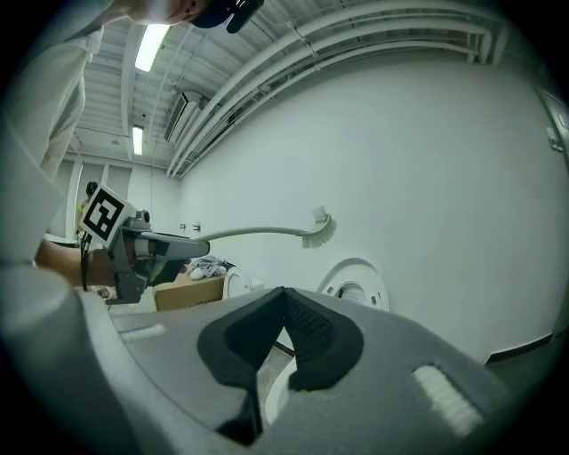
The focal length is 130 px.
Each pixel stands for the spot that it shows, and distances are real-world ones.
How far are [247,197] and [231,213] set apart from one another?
327 millimetres

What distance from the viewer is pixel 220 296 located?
1.138 m

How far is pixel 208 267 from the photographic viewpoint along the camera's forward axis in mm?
1222

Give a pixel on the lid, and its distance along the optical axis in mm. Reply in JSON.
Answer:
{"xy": [356, 285], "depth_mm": 622}

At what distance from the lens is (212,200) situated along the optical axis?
1847mm

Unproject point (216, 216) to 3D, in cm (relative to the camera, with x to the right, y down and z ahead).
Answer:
(-93.4, -12.9, 171.9)

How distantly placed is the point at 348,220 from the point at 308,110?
3.186ft

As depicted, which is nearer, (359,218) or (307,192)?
(359,218)

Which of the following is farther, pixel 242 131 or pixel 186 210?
pixel 186 210

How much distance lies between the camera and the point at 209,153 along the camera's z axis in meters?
2.129

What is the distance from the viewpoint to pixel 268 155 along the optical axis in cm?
115.5

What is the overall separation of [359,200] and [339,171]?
22.8cm

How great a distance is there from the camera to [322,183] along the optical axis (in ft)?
2.750

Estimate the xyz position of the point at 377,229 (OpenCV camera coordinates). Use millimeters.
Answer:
(493, 21, 633)

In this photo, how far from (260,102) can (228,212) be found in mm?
1340

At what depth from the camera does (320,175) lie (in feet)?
2.782

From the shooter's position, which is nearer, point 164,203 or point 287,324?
point 287,324

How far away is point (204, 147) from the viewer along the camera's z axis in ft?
7.252
